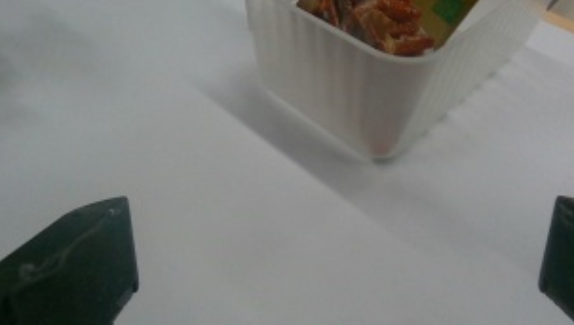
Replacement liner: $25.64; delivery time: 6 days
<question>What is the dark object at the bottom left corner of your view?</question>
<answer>It is one of my gripper's fingers.</answer>
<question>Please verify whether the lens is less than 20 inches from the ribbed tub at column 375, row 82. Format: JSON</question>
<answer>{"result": true}</answer>
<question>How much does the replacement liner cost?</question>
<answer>The replacement liner costs $25.64.</answer>
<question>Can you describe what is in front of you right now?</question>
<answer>I see a whitish, translucent container with ribbed sides standing on a plain white surface. It holds some shiny reddish-orange items and something brownish with a green patch. My dark fingers show at the lower left and right, with nothing between them.</answer>
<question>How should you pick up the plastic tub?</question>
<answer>Grip a side wall gently, keeping it upright.</answer>
